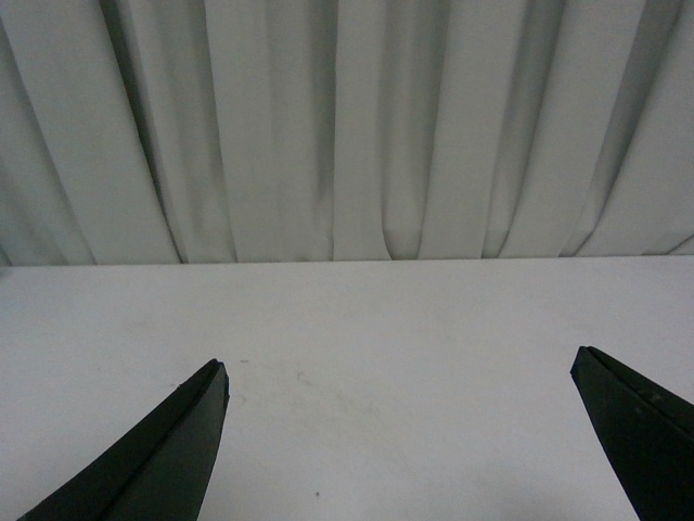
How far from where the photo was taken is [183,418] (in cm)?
8.2

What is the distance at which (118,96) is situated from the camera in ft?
1.483

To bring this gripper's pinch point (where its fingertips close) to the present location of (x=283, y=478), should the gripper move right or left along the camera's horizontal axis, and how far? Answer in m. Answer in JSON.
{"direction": "left", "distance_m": 0.061}

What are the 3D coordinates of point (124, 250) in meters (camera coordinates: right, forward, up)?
(-0.294, 0.566, 0.020)

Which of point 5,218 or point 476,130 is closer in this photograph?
point 476,130

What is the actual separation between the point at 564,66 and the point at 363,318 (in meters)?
0.357

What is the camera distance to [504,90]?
43.7cm

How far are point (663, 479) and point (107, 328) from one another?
22.61 inches

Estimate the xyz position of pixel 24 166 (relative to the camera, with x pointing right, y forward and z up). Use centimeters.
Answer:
(-37.0, 49.0, 11.4)

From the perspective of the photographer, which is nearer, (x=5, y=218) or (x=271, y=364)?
(x=271, y=364)

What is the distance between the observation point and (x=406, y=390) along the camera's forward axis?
0.437 m

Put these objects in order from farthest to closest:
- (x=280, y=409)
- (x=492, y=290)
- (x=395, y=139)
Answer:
(x=492, y=290), (x=395, y=139), (x=280, y=409)

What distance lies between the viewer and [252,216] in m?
0.531

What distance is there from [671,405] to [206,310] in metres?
0.540

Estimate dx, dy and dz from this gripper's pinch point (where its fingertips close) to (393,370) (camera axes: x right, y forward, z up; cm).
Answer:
(4.1, 36.1, -9.0)

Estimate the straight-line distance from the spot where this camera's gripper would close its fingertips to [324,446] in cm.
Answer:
31.4

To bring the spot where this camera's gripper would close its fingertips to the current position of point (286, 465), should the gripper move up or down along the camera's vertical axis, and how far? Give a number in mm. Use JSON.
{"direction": "down", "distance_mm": 146}

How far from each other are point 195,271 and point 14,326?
0.228 meters

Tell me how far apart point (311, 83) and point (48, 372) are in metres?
0.418

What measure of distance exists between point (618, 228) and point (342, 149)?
378 mm

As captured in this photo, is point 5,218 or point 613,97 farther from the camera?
point 5,218

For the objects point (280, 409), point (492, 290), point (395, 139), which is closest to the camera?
point (280, 409)

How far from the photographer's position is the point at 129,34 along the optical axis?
0.421 m

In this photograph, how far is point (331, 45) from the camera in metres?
0.434

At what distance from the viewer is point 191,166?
50.6 cm

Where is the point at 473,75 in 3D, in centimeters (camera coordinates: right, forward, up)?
(12.7, 43.2, 19.1)

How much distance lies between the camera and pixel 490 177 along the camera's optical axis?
1.628ft
